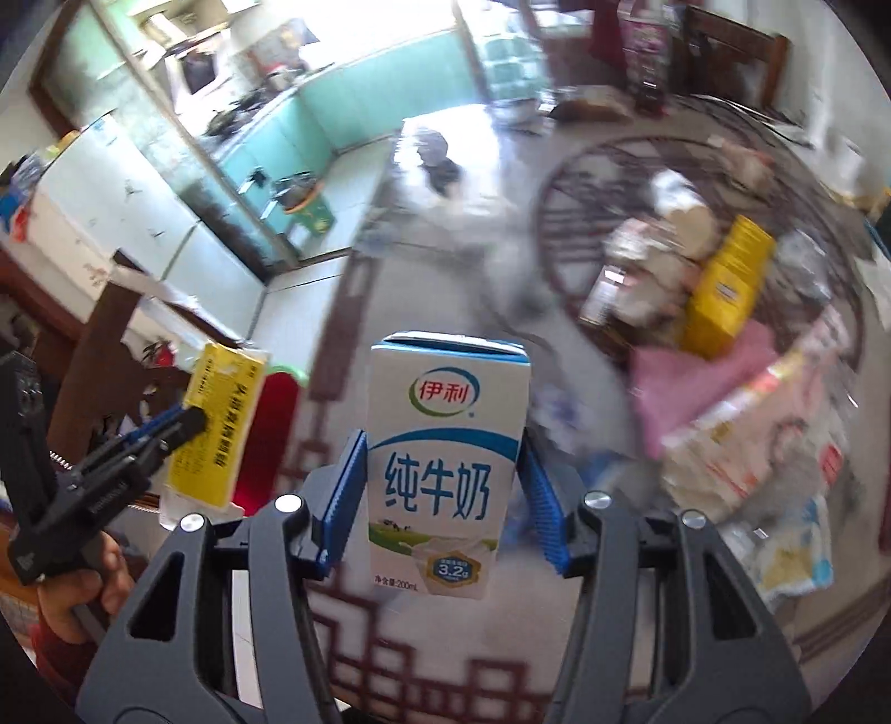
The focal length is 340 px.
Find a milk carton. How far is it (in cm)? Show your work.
Pixel: (446, 463)
Opposite edges: (367, 456), (514, 472)
Span in pixels = √((514 - 367)² + (472 - 456)²) = 148 px
Physical span ≈ 4.7 cm
Distance from the camera = focal length · physical span / span in pixels = 340 · 4.7 / 148 = 10.8 cm
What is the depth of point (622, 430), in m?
0.21
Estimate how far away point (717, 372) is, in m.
0.17
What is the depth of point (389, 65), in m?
1.79
